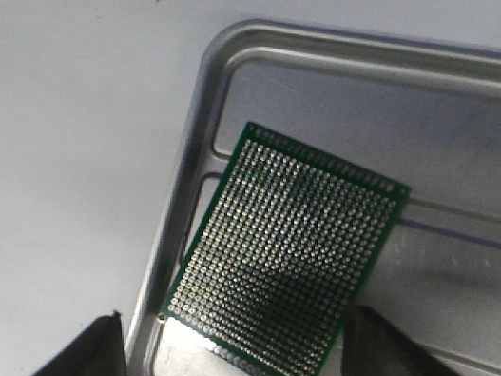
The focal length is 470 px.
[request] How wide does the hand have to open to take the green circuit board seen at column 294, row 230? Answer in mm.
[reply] To grasp the green circuit board seen at column 294, row 230, the gripper must open about 59 millimeters.
